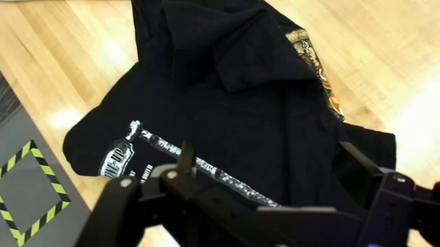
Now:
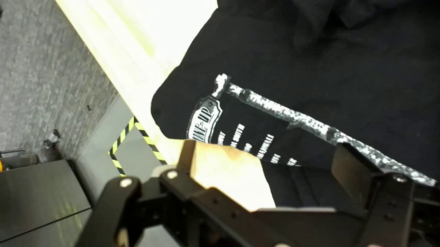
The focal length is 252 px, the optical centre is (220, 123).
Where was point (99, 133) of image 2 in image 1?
out of view
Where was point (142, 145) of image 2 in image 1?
[37, 175]
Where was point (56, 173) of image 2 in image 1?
out of view
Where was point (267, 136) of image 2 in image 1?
hidden
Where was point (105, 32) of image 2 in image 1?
[33, 67]
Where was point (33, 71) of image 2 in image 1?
out of view
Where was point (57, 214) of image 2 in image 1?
out of view
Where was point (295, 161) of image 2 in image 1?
hidden
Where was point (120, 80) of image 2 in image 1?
[45, 120]
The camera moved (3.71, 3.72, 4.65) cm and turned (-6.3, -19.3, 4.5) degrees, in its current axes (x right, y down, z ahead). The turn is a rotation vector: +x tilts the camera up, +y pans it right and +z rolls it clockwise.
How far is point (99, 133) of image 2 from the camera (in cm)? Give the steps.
Match in image 1: out of view, so can't triangulate
Depth ≈ 196.4 cm
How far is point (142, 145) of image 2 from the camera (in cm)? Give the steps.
Match in image 1: (37, 175)
Lens distortion: small
Without the rotation = (37, 175) rotated by (6.3, 19.3, -4.5) degrees = (149, 150)
Shift in x = 149 - 142 = 7 px, too small to triangulate
Depth ≈ 173.1 cm
